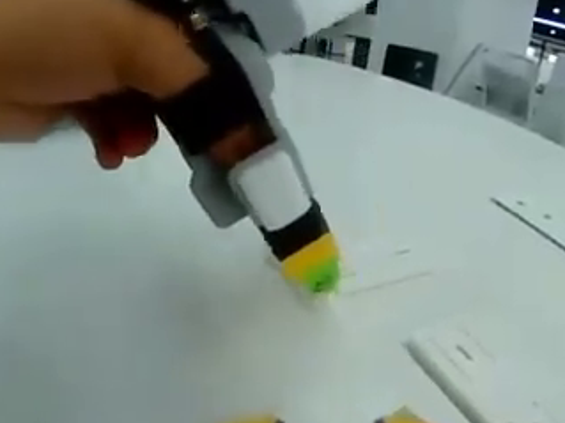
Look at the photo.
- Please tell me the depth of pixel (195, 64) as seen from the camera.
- 11.0 cm.
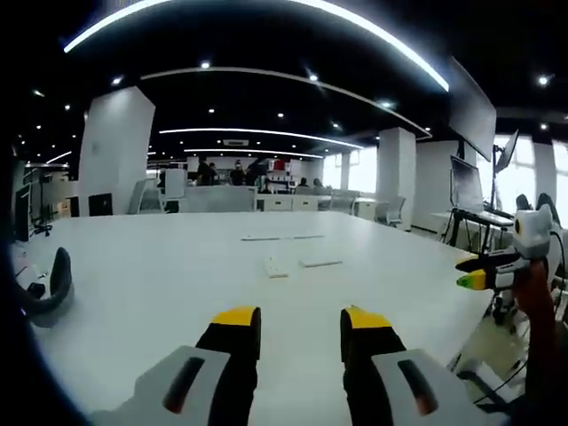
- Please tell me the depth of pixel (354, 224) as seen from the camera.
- 91.0 cm.
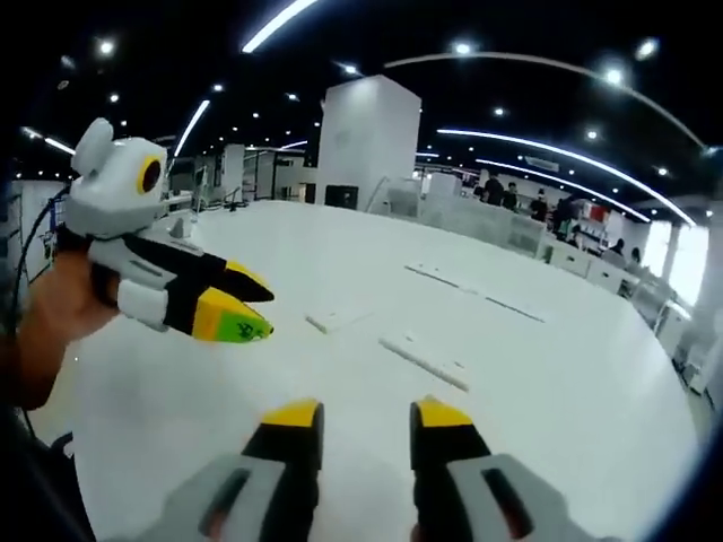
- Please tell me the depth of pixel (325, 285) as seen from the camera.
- 35.9 cm.
